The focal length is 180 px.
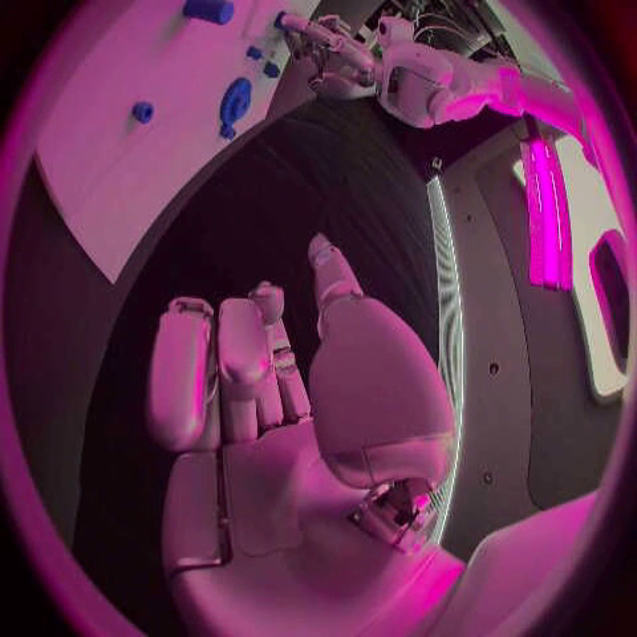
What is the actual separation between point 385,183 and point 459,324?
121.4cm

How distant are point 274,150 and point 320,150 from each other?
350 millimetres

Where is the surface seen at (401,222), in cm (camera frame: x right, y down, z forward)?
(73.9, -64.7, 130.9)

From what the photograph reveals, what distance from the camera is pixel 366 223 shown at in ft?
3.391

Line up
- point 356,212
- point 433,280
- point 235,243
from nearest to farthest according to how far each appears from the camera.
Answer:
1. point 235,243
2. point 356,212
3. point 433,280

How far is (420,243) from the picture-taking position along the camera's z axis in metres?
1.447

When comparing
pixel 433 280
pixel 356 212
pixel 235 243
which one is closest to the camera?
pixel 235 243

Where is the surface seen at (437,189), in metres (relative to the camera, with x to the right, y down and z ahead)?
(1.822, -1.524, 1.980)

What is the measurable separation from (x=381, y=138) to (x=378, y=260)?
4.979ft

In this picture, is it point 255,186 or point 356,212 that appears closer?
point 255,186

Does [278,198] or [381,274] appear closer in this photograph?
[278,198]

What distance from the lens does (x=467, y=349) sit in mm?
1176

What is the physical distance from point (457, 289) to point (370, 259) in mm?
1178

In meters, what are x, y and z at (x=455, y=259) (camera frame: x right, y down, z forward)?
(1.541, -0.510, 1.522)

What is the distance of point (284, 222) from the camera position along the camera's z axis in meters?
0.725

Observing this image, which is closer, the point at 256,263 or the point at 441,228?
the point at 256,263

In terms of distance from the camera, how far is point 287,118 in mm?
836

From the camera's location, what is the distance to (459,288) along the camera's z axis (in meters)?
1.405

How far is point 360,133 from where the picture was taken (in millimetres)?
1295

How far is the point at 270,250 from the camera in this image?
0.671 metres

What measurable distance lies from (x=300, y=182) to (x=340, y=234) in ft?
0.984

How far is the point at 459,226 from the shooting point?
5.094ft

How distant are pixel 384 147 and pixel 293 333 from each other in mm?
1956
